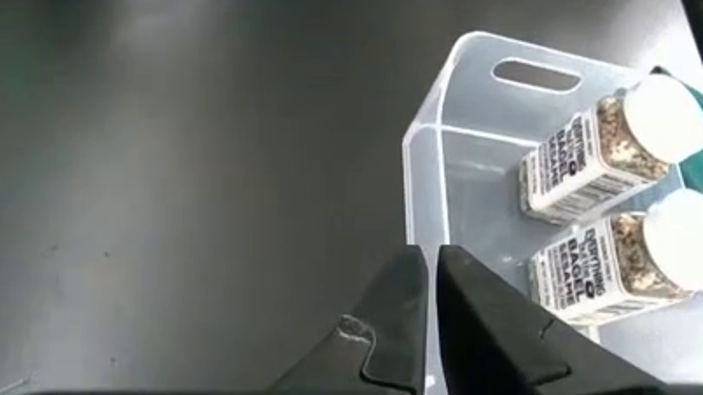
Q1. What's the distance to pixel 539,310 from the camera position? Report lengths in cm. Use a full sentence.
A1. As far as I can tell, pixel 539,310 is 8 cm from the camera.

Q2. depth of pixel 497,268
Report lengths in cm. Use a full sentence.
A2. Pixel 497,268 sits 33 cm from the camera.

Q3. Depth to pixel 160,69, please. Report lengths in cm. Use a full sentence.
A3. As far as I can tell, pixel 160,69 is 32 cm from the camera.

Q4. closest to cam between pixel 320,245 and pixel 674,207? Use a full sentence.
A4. Of pixel 320,245 and pixel 674,207, the shallower in depth is pixel 674,207.

